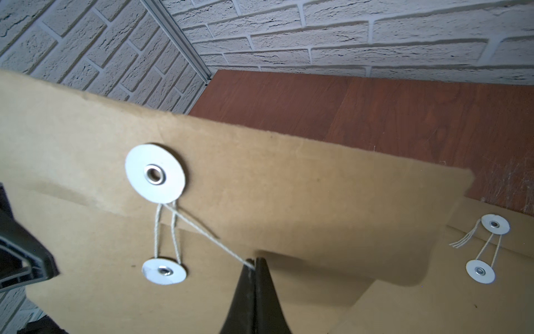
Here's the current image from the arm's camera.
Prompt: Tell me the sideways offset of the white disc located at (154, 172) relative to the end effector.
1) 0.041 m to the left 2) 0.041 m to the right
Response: 1) 0.041 m to the left

